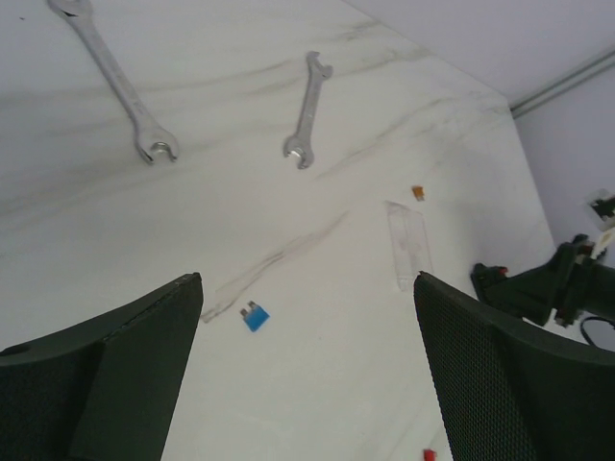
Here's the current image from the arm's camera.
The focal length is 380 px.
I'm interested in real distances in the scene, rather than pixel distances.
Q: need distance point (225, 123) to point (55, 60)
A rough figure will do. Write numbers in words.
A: One hundred thirty-three millimetres
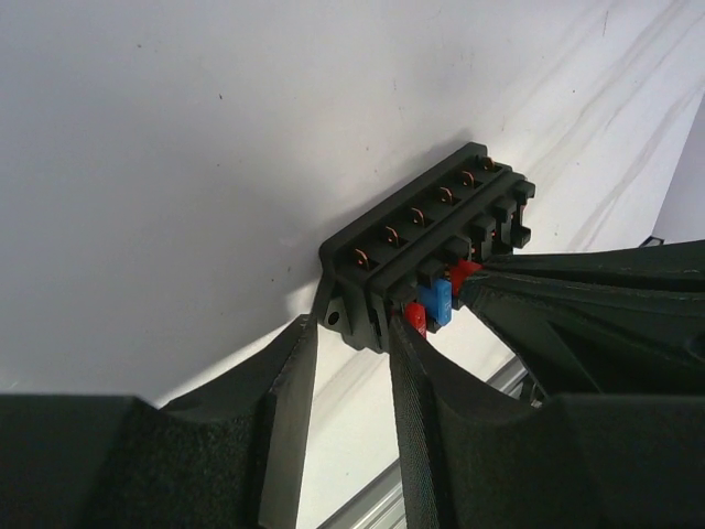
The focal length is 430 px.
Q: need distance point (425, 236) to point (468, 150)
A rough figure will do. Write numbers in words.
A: Fifty-three millimetres
